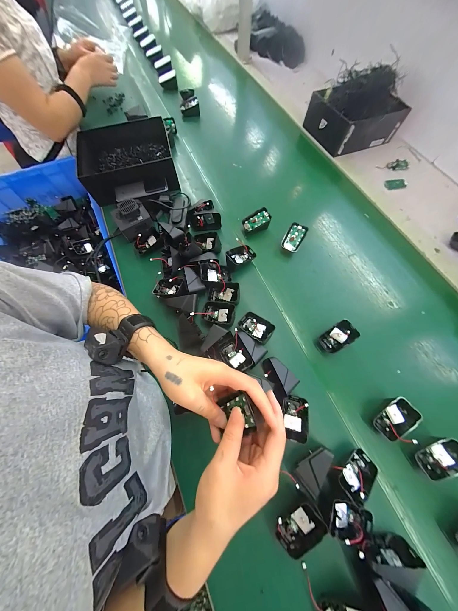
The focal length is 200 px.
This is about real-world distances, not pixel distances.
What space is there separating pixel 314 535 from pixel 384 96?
1.021 meters

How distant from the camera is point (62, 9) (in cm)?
88.5

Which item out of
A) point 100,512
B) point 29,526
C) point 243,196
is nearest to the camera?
point 29,526

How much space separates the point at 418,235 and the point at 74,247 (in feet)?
3.282

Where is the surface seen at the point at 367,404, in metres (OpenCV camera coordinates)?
(0.266, 0.191, 0.379)

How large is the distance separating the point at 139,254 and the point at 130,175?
0.766ft

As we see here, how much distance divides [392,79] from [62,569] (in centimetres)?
109.4

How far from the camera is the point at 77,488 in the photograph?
0.169m

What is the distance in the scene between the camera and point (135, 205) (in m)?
0.467

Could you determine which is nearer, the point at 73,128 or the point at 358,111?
the point at 358,111

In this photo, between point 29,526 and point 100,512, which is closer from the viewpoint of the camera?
point 29,526

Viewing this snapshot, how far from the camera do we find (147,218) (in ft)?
1.571

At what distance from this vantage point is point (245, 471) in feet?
0.635

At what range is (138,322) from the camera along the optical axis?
11.15 inches

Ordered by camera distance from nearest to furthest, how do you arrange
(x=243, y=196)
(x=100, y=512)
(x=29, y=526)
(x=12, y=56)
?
1. (x=29, y=526)
2. (x=100, y=512)
3. (x=12, y=56)
4. (x=243, y=196)

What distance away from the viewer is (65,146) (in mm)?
697

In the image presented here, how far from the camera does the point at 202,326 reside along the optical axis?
428 mm

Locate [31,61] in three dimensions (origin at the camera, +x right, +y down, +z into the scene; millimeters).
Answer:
(-562, -696, 563)

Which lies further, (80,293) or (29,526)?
(80,293)

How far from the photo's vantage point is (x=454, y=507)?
12.68 inches

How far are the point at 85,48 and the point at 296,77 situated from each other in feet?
2.760

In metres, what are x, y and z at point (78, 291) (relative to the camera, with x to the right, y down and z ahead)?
(-0.226, -0.022, 0.296)

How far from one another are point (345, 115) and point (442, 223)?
15.96 inches
